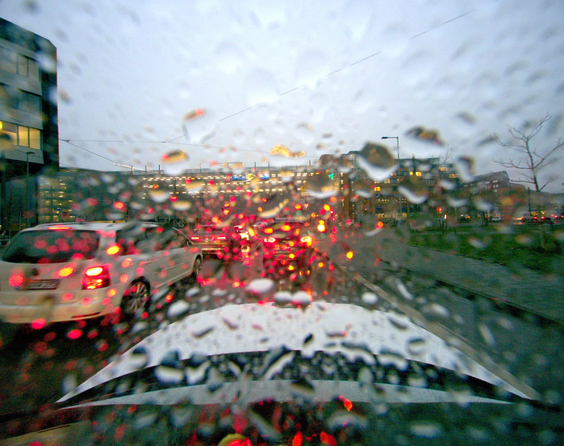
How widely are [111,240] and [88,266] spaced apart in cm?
45

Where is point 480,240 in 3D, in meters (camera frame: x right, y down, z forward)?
(11.14, 1.04, 12.07)

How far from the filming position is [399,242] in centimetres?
1236

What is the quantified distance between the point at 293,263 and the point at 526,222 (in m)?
9.19

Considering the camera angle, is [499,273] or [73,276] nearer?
[73,276]

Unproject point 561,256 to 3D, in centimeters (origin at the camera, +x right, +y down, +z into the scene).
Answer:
(625, 77, 479)

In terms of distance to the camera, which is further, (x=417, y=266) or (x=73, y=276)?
(x=417, y=266)

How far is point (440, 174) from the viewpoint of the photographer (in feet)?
47.8

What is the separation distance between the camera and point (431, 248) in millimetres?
9482

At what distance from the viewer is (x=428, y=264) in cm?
685

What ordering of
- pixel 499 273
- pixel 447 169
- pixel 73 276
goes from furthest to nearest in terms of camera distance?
pixel 447 169 > pixel 499 273 > pixel 73 276

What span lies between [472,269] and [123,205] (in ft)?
156

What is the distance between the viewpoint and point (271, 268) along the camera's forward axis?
7.18m

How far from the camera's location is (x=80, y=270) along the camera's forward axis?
304cm

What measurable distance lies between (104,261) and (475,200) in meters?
43.5

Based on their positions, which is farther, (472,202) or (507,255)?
(472,202)

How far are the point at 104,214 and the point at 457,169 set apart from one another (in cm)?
1884

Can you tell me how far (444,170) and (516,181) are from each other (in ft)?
21.7

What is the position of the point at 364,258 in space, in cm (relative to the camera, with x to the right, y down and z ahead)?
(325, 149, 877)

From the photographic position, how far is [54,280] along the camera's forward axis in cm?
296

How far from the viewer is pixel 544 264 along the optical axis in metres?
5.84

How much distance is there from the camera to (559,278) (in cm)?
474

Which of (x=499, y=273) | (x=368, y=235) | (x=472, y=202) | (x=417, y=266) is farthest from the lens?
(x=472, y=202)
